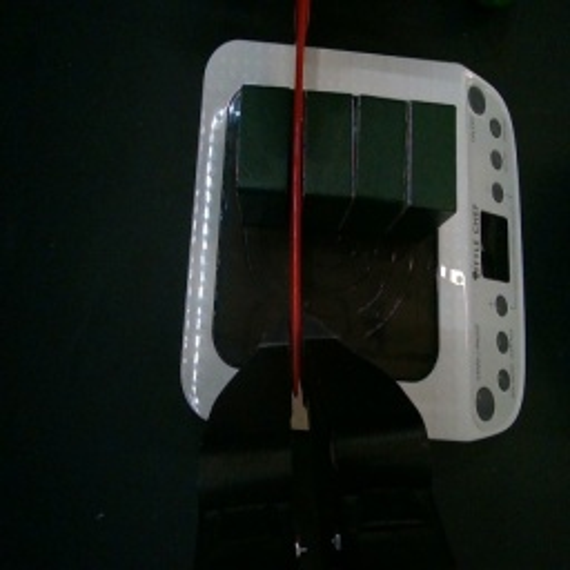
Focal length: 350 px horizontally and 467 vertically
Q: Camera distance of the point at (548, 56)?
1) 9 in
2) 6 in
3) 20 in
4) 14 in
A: 1
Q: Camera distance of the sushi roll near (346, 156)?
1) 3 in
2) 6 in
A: 2
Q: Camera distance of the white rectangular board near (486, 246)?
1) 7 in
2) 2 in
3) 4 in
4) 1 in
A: 1
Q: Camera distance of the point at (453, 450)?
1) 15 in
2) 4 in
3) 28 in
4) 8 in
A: 4
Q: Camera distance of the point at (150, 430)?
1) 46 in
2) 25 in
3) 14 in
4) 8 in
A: 4
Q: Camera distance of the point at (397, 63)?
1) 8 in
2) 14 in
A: 1
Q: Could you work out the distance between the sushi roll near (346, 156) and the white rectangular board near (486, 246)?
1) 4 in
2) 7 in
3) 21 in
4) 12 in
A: 1
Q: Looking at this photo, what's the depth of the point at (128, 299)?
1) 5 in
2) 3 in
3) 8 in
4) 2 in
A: 3
